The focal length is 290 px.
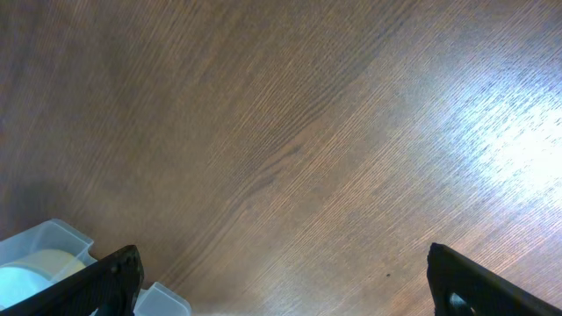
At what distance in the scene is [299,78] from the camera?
0.30m

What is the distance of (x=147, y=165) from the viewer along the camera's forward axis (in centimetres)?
35.1

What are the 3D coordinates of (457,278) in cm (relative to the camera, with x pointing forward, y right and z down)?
(7.6, 4.8, 3.3)

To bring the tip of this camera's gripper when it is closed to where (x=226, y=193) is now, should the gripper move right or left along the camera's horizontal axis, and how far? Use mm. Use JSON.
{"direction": "left", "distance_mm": 64}

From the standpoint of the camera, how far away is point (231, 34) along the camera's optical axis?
0.961 feet

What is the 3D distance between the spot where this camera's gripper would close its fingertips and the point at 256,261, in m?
0.30

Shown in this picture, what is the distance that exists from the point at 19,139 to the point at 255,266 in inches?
13.60

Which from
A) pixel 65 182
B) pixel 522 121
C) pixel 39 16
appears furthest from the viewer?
pixel 65 182

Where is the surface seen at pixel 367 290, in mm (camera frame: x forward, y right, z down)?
(365, 115, 172)

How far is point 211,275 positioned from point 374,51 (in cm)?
34.3

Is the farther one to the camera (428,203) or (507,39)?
(428,203)

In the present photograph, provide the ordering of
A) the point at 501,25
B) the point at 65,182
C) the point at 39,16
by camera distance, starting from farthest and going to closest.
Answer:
the point at 65,182, the point at 39,16, the point at 501,25

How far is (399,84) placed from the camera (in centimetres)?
28.7

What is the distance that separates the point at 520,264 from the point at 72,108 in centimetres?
56.1

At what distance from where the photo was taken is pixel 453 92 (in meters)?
0.28

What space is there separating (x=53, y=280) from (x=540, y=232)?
1.854ft

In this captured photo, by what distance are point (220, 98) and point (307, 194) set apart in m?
0.15

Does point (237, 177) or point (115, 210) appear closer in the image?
point (237, 177)

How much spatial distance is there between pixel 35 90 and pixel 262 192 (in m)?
0.30

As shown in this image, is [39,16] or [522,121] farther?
[39,16]

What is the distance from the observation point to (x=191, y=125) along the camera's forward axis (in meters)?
0.33

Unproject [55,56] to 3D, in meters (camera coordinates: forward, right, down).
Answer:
(0.323, -0.255, -0.115)

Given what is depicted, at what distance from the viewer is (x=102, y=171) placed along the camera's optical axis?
0.36 metres

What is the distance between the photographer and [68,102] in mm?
338

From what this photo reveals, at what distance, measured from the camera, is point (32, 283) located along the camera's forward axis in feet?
1.10

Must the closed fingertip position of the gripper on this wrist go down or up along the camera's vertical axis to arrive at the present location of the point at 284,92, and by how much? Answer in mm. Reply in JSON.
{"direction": "up", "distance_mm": 103}

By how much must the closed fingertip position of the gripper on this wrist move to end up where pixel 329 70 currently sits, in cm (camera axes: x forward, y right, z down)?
(19.7, 5.3, -12.3)
